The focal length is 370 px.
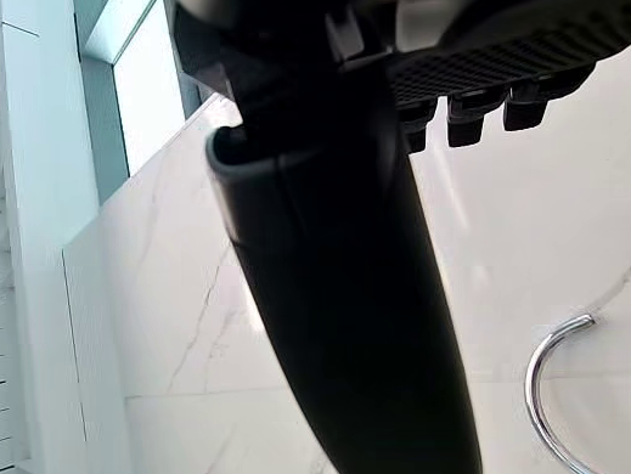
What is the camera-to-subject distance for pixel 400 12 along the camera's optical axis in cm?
4.6

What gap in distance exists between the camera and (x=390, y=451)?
0.064 meters

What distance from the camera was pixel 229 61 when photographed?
4.7cm

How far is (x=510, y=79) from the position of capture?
69mm

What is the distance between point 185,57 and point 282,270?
0.032 meters

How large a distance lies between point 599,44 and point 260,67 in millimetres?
51

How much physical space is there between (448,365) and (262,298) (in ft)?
0.105

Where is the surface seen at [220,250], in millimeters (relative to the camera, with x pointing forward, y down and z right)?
(677, 26, -176)

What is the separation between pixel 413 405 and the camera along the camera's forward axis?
6.0 centimetres

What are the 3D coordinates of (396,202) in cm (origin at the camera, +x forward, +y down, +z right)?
(5.1, -0.5, 1.1)

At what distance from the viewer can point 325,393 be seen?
2.37 inches

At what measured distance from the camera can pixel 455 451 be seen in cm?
6.4

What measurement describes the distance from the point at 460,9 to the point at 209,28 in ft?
0.100

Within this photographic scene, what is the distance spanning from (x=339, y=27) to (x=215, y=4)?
1.5cm

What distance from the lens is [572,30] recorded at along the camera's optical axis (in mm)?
52

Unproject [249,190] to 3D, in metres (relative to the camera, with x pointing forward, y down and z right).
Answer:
(0.050, -0.006, -0.009)

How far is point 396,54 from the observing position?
51mm
